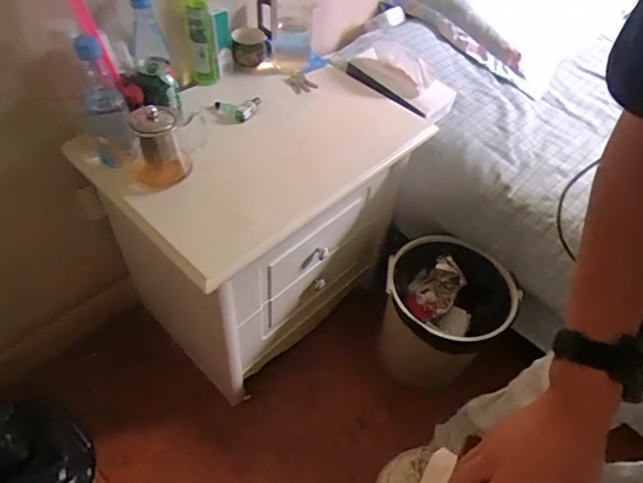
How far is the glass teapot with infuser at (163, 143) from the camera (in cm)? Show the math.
Endpoints: (161, 106), (161, 190)
Real span ≈ 12.8 cm
Span in pixels = 190 − 106 = 84 px
Focal length ≈ 480 px
Distance from the camera = focal length × real span ÷ span in pixels = 480 × 12.8 ÷ 84 = 73.1 cm
